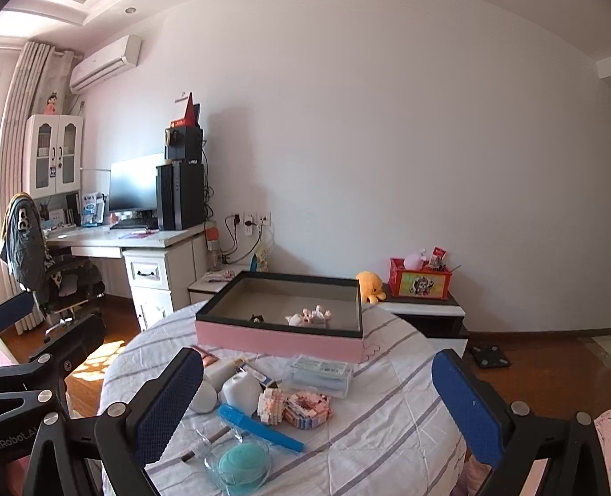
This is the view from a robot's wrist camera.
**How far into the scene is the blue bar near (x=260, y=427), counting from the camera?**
Approx. 24.4 cm

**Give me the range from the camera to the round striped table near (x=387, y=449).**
Approx. 23.3 cm

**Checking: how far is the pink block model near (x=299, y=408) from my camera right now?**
Approx. 28.3 cm

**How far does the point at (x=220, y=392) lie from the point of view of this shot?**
Approx. 30.0 cm

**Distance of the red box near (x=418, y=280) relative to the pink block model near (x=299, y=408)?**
Approx. 125.8 cm

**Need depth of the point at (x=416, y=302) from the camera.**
Approx. 134.9 cm

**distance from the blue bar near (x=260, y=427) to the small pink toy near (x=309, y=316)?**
Approx. 23.8 cm

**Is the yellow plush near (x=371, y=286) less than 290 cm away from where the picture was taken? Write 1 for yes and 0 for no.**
1

